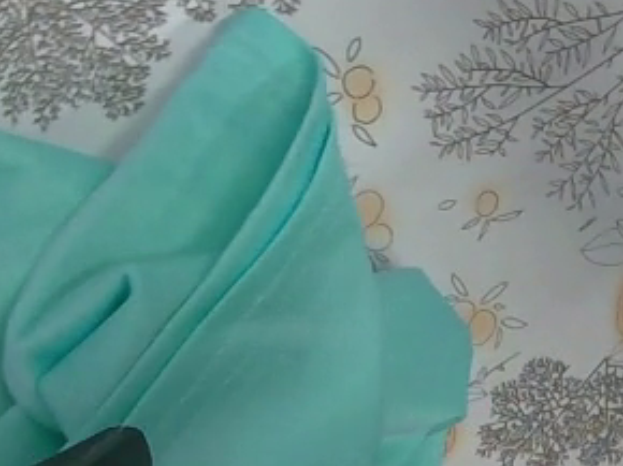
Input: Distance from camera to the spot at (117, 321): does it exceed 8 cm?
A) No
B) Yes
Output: B
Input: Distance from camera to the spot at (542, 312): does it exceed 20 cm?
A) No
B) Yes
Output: B
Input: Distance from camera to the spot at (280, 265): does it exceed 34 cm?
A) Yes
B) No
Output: B
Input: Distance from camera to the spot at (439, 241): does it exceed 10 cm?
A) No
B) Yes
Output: B
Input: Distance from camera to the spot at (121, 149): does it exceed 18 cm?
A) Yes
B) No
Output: A
